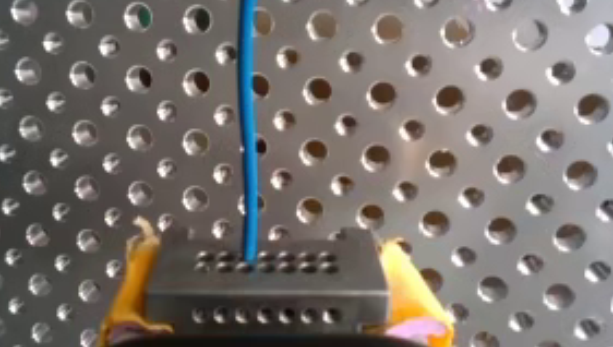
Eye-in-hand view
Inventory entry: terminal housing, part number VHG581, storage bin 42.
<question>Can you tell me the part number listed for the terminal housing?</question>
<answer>The part number listed for the terminal housing is VHG581.</answer>
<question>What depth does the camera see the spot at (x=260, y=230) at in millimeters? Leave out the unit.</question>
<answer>225</answer>
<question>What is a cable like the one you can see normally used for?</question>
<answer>Carrying electrical power or signals</answer>
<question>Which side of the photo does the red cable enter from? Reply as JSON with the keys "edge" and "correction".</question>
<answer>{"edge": "top", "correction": "The cable is blue, not red."}</answer>
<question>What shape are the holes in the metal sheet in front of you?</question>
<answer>Round</answer>
